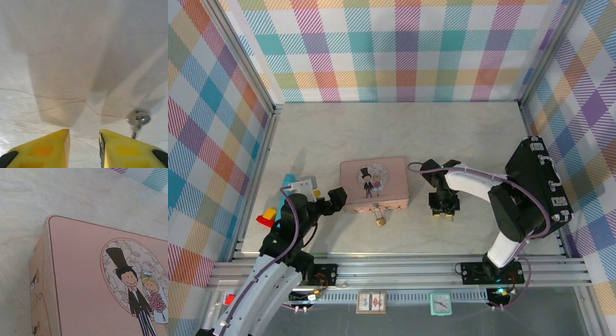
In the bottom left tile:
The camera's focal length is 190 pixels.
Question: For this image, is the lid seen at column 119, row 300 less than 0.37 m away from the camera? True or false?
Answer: True

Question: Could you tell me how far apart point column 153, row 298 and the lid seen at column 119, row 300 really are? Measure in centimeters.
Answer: I get 5.4 cm.

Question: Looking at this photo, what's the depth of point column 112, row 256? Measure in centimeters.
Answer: Estimated at 23.3 cm.

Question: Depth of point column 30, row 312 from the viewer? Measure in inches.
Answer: The camera is 9.1 in from point column 30, row 312.

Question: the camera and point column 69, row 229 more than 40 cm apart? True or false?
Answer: False

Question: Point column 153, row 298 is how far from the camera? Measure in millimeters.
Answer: Approximately 228 mm.

